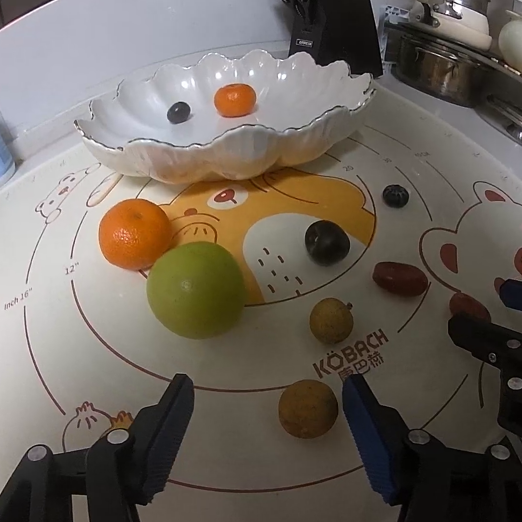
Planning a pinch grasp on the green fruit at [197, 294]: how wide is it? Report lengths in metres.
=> 0.046m
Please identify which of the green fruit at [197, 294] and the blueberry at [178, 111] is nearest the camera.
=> The green fruit, by the look of it.
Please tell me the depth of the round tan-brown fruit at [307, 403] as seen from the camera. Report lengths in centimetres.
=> The camera is 11.7cm from the round tan-brown fruit at [307, 403].
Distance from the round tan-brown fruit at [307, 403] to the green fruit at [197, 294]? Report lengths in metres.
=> Roughly 0.066m.
